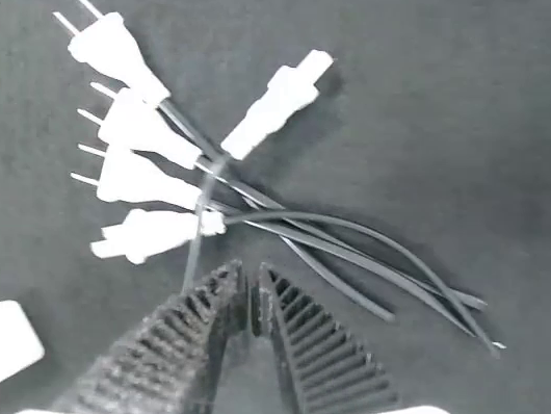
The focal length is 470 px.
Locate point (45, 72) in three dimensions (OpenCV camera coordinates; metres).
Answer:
(-0.099, -0.058, 0.206)

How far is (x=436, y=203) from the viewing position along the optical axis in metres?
0.189

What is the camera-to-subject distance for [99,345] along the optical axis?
20.7 cm

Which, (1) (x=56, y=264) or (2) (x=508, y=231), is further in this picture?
(1) (x=56, y=264)

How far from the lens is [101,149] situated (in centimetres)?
20.4

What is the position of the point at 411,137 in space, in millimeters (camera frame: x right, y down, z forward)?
(54, -28, 190)

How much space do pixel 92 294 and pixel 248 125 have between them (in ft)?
0.331

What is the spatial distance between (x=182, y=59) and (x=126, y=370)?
14.5cm

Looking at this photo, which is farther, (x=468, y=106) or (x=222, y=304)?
(x=468, y=106)

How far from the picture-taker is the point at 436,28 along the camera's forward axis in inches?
7.39

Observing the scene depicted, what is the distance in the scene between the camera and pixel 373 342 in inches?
7.60

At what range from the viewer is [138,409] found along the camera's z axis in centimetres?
7.9

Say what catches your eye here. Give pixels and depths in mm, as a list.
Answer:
- loose two-prong plugs [138, 175]: 194 mm

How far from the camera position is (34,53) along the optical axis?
20.7 cm

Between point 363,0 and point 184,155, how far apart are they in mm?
95

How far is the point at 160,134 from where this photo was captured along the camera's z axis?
19.5 centimetres

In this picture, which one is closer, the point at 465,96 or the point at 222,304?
the point at 222,304
